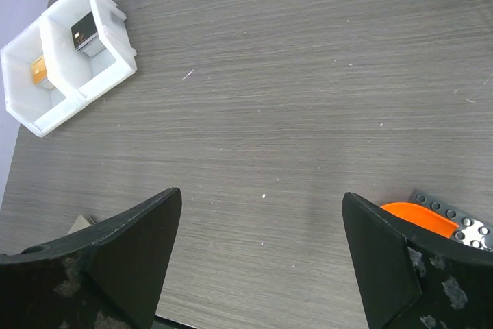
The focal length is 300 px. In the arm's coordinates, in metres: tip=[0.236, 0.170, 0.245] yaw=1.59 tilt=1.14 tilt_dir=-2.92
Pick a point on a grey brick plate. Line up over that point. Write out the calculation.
Grey brick plate: at (483, 233)
Where the gripper would land: (338, 217)
Gap right in the picture: about 0.143 m
Gap up in the picture: about -0.018 m
Picture right, in the arm's axes = (cos(yaw), sin(yaw)) = (cos(1.59), sin(1.59)) = (-0.019, 1.000)
Picture up, in the arm's axes = (-sin(yaw), cos(yaw)) = (-1.000, -0.019)
Move = gap right * picture right + gap up * picture up = 0.143 * (-0.019, 1.000) + (-0.018) * (-1.000, -0.019) = (0.015, 0.143) m
Goal = tip + move = (0.236, 0.170) + (0.015, 0.143) = (0.251, 0.313) m
Distance to move = sqrt(0.015^2 + 0.143^2) = 0.144 m
Lined up before moving (within 0.02 m)? 0.144 >= 0.02, so no
